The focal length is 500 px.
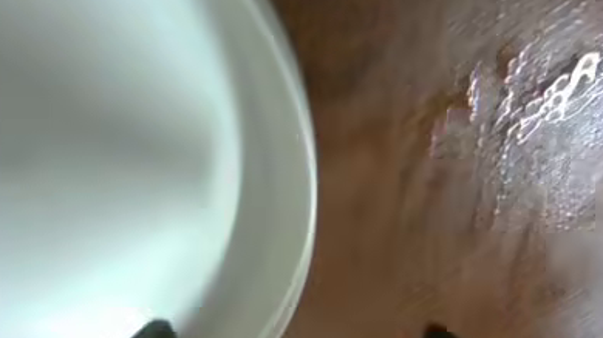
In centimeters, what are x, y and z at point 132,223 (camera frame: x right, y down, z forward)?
(-5.0, 1.6, 14.6)

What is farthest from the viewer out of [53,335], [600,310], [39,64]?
[600,310]

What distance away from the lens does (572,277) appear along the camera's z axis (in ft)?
0.578

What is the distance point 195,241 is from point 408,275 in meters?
0.071

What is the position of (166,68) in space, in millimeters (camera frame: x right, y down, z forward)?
(-35, -26, 130)

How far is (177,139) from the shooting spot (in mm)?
138

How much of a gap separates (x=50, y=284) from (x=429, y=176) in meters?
0.119

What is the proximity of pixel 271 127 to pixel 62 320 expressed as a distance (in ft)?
0.294

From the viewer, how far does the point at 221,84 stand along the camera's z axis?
13.3 cm

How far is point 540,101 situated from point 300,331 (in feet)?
0.349

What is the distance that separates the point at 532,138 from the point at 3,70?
0.490 ft

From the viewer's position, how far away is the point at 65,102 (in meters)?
0.131

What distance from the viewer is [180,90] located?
13.3cm

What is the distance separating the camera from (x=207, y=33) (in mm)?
127

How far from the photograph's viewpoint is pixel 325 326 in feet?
0.567

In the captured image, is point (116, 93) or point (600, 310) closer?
point (116, 93)

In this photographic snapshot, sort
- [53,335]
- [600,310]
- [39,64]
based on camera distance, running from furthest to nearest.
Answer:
[600,310], [53,335], [39,64]

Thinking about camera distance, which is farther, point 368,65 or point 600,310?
point 600,310

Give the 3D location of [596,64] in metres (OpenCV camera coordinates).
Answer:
(0.085, -0.031, 0.145)

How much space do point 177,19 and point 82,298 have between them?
0.089 metres

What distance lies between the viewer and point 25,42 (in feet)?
0.408

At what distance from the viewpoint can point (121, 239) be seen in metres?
0.147
